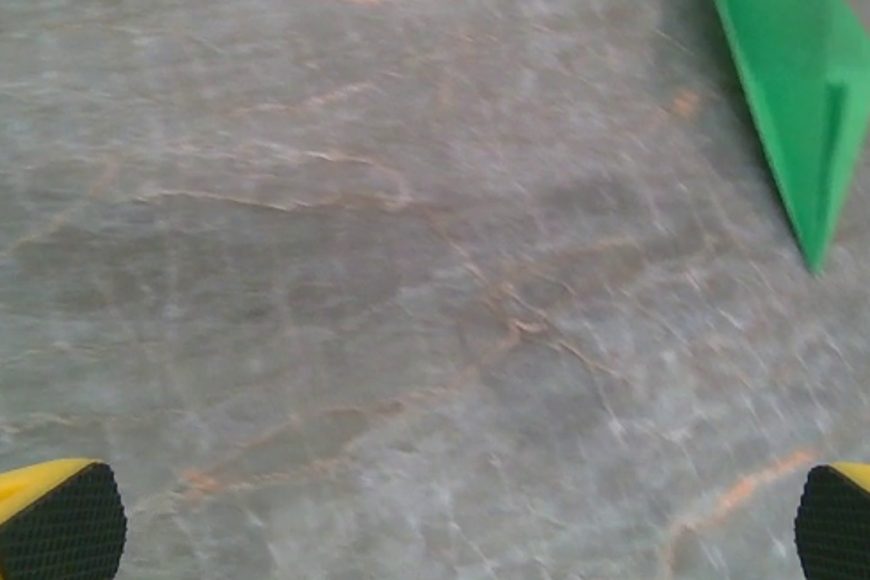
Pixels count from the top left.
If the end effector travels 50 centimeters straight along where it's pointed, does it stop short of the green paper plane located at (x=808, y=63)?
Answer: no
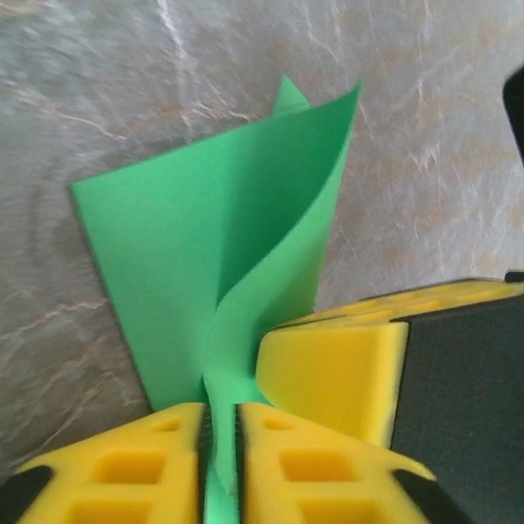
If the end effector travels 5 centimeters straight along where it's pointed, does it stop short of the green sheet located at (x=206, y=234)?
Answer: no
